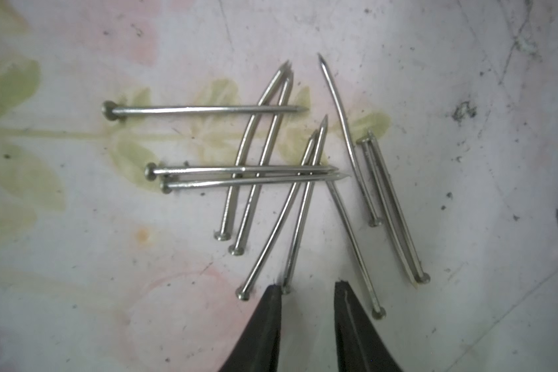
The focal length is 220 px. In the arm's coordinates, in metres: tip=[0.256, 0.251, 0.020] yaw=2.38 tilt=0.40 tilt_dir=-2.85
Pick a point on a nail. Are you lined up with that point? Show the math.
Nail: at (376, 221)
Spot straight below the gripper: (303, 282)
Error right in the image ≈ 0.034 m
Error up in the image ≈ 0.027 m
Image right, in the arm's axes = (cos(yaw), sin(yaw)) = (cos(2.38), sin(2.38)) = (-0.724, 0.690)
Image up, in the arm's axes = (-sin(yaw), cos(yaw)) = (-0.690, -0.724)
Move = error right · image right + error up · image up = 0.034 · (-0.724, 0.690) + 0.027 · (-0.690, -0.724) = (-0.043, 0.004) m
New position = tip + move = (0.256, 0.251) + (-0.043, 0.004) = (0.213, 0.255) m
Length of the move = √((-0.043)² + 0.004²) = 0.043 m
Lined up (within 0.02 m)? 0.043 ≥ 0.02, so no
